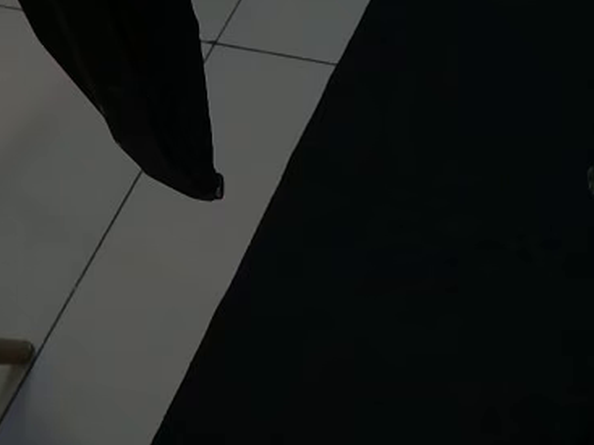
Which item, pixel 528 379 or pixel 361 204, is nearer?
pixel 528 379

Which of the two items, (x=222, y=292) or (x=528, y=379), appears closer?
(x=528, y=379)

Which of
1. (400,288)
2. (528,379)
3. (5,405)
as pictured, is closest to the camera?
(528,379)

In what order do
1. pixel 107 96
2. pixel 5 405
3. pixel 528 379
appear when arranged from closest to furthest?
pixel 107 96 → pixel 528 379 → pixel 5 405

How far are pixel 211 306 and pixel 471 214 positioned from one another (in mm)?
269

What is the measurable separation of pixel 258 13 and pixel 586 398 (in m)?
0.586

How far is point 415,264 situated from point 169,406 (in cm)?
26.7

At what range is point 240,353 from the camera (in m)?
0.602

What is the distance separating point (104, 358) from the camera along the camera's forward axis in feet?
2.134

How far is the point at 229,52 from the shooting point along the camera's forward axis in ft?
2.611

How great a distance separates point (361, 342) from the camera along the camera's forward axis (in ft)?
1.865

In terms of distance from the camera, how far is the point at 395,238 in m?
0.605

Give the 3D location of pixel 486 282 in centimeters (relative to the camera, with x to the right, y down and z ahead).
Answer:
(17.0, 5.3, 55.6)

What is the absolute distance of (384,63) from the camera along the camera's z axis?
0.711 m

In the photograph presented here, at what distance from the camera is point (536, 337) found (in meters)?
0.519

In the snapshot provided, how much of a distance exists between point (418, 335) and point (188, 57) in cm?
49.1

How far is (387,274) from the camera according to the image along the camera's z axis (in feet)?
1.937

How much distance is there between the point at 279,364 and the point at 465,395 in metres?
0.171

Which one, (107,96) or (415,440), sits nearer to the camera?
(107,96)

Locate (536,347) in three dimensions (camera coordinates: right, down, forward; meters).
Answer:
(0.202, 0.105, 0.516)

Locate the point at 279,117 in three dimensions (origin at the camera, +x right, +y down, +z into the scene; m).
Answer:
(-0.018, -0.117, 0.726)

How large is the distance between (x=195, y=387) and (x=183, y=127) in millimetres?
537

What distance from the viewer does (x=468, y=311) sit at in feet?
1.801
